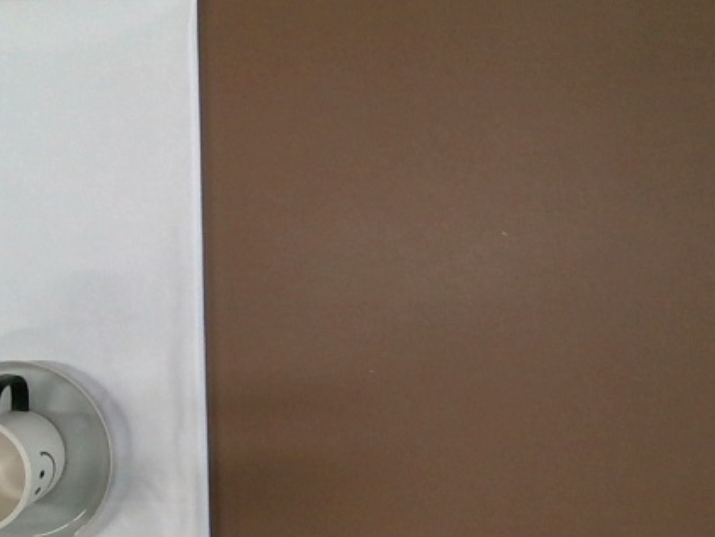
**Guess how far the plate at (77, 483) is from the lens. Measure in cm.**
59.5 cm

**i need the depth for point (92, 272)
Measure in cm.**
61.3 cm

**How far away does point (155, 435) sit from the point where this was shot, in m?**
0.605 m

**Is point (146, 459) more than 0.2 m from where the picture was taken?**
yes

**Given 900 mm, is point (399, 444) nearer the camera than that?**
yes

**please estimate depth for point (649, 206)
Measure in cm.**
62.8 cm

